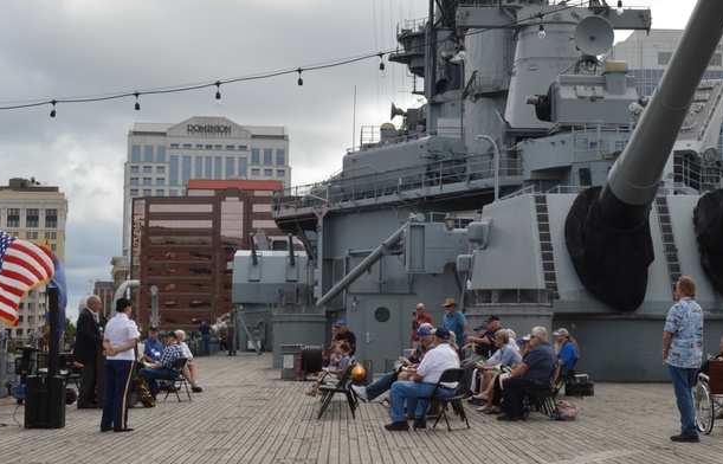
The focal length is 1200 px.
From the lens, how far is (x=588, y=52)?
84.2 feet

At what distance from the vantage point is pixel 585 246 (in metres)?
18.4

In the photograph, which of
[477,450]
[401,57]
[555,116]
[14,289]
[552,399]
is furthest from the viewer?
[401,57]

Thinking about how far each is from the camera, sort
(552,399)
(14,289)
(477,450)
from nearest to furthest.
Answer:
(477,450), (552,399), (14,289)

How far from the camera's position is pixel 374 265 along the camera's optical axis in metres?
30.0

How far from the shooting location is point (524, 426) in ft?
40.9

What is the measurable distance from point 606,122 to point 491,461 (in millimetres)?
16752

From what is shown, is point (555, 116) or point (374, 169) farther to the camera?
point (374, 169)

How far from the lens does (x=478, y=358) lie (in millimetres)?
16185

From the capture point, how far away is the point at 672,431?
11.5m

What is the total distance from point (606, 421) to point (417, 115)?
1128 inches

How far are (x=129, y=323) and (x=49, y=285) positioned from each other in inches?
131

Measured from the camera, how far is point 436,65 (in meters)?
37.8

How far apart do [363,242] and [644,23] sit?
371 inches

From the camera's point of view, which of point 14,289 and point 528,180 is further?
point 528,180

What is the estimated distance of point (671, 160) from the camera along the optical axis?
22.2 m

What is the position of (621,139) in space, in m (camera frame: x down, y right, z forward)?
(-1.85, 5.17, 23.60)

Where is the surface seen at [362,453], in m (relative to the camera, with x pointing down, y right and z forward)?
(1.87, 0.01, 10.16)

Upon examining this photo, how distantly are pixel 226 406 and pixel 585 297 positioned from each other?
19.6 feet

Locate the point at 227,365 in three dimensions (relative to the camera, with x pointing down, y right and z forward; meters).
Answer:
(3.58, -3.58, 32.63)

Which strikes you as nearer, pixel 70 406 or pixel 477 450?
pixel 477 450

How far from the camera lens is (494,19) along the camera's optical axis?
104 ft

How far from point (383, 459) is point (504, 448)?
1314mm
